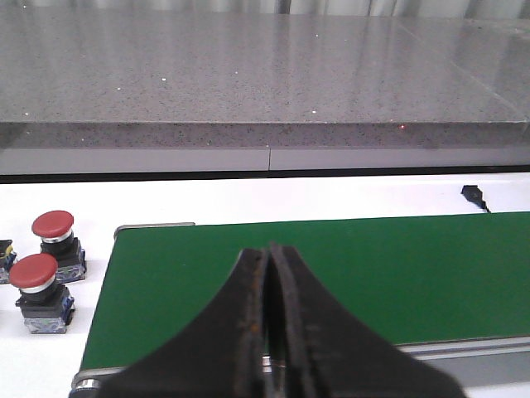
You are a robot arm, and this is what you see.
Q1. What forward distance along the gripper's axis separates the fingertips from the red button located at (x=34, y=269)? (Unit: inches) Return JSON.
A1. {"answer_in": 8.4}

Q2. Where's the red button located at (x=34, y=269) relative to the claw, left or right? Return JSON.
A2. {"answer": "left"}

